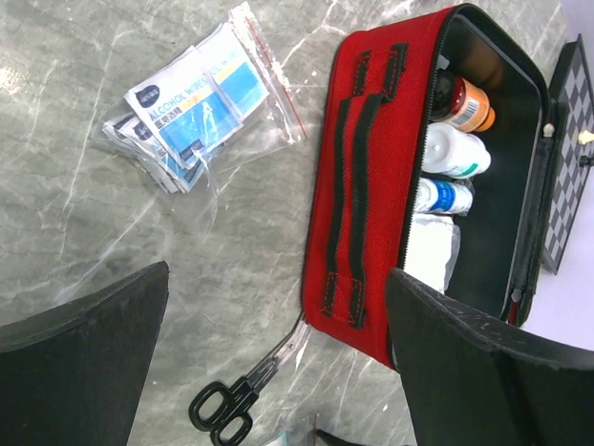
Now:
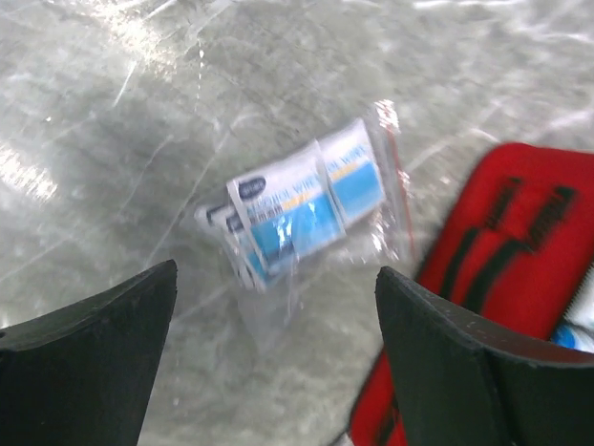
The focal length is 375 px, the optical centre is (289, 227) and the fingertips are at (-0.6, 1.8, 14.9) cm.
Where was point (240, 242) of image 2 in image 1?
[153, 147]
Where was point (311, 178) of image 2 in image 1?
[198, 79]
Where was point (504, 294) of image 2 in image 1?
[379, 140]
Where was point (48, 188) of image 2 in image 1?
out of view
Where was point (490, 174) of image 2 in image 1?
[345, 58]
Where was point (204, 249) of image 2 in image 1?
[122, 166]
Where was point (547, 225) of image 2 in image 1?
[393, 76]
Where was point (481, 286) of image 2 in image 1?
[361, 141]
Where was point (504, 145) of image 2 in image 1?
[350, 35]
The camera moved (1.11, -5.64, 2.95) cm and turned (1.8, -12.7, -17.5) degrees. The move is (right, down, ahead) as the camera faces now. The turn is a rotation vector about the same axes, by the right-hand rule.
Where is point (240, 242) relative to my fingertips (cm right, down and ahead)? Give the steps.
Match in image 1: (153, 147)
Lens distortion: small
With the camera's turn undone = (153, 147) rotated by (-1.8, 12.7, 17.5) degrees = (267, 139)
Parallax in y = 139 - 242 = -103 px
Pixels from centre = 139 - 227 = -88 px
Depth = (focal length * move down - pixels from centre * move ahead) / parallax = (375 * (-5.64) - (-88) * 2.95) / (-103) = (-2115 - (-259.6)) / (-103) = -1855.4 / (-103) = 18.0 cm
Right of the camera = (x - centre x) * depth / focal length = (240 - 289) * 18.0 / 375 = -2.4 cm
Down from the camera = (y - centre y) * depth / focal length = (242 - 227) * 18.0 / 375 = 0.7 cm
From the fingertips = (right, down, depth) - fingertips = (-2.4, 0.7, 18.0) - (-0.6, 1.8, 14.9) = (-1.8, -1.1, 3.1) cm
Would the fingertips close on that exact spot? no
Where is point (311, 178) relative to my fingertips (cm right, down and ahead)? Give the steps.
Match in image 1: (198, 79)
Lens distortion: small
With the camera's turn undone = (198, 79) rotated by (-1.8, 12.7, 17.5) degrees = (327, 87)
Parallax in y = 87 - 178 = -91 px
Pixels from centre = 87 - 227 = -140 px
Depth = (focal length * move down - pixels from centre * move ahead) / parallax = (375 * (-5.64) - (-140) * 2.95) / (-91) = (-2115 - (-413)) / (-91) = -1702 / (-91) = 18.7 cm
Right of the camera = (x - centre x) * depth / focal length = (311 - 289) * 18.7 / 375 = 1.1 cm
Down from the camera = (y - centre y) * depth / focal length = (178 - 227) * 18.7 / 375 = -2.4 cm
From the fingertips = (right, down, depth) - fingertips = (1.1, -2.4, 18.7) - (-0.6, 1.8, 14.9) = (1.7, -4.2, 3.8) cm
Would the fingertips close on that exact spot? no
